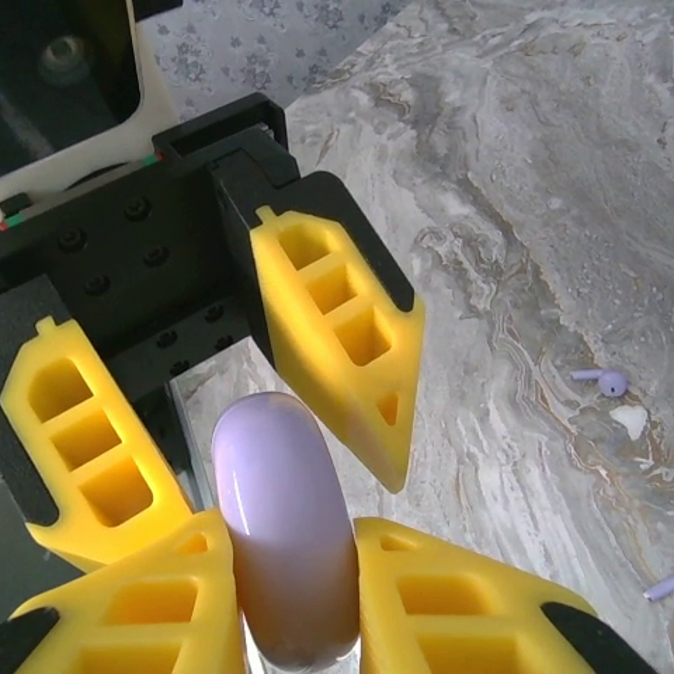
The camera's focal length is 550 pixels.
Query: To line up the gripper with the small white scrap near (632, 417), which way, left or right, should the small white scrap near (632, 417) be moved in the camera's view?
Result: Left.
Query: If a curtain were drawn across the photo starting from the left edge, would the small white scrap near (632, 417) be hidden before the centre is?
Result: No.
